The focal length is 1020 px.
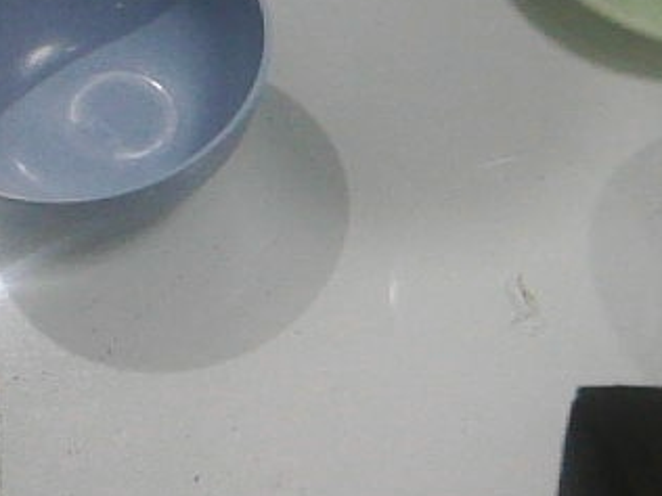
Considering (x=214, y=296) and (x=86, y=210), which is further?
(x=214, y=296)

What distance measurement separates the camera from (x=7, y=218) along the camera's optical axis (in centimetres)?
39.1

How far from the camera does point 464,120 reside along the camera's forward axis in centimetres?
41.1

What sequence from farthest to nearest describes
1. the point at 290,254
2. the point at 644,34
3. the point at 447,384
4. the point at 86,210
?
the point at 290,254, the point at 447,384, the point at 86,210, the point at 644,34

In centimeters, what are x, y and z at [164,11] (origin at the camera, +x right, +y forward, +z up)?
(-6.8, 41.3, 9.6)

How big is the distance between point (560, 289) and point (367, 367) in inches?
3.02

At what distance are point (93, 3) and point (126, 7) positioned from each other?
0.044ft

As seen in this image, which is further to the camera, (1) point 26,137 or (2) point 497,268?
(1) point 26,137

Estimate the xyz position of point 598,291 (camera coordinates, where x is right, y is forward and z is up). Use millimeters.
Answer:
(96, 377, -16)

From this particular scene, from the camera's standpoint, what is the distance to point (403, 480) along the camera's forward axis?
345 mm

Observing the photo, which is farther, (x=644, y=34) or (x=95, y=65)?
(x=95, y=65)

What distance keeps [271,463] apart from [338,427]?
2.6cm

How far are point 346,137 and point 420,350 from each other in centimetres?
9.5

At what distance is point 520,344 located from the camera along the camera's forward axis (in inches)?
14.47

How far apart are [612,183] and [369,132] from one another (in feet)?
0.31

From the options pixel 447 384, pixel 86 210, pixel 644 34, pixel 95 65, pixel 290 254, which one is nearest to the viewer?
pixel 644 34

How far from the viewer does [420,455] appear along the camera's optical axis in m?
0.35

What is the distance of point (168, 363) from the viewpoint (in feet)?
1.19

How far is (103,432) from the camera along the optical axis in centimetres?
35.1

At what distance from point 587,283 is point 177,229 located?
153 millimetres

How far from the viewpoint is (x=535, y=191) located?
0.40 metres

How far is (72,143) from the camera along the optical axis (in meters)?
0.41

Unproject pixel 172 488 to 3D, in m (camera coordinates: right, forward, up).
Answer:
(-0.052, 0.342, -0.080)
